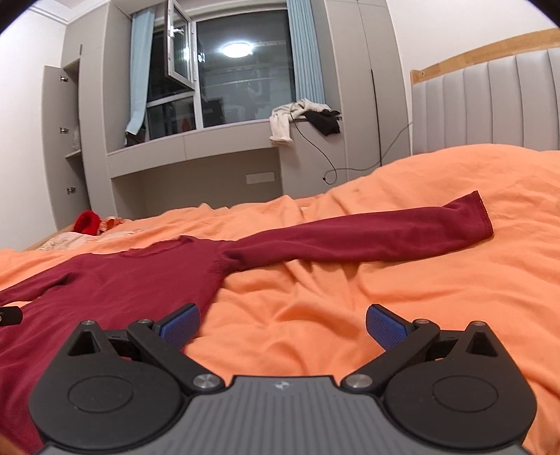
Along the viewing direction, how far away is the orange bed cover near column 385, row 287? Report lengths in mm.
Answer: It's roughly 272 millimeters from the lens.
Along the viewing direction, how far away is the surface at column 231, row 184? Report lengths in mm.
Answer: It's roughly 2266 millimeters from the lens.
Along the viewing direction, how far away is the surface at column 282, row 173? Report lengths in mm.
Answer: It's roughly 1766 millimeters from the lens.
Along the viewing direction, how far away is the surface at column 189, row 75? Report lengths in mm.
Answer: It's roughly 1945 millimeters from the lens.
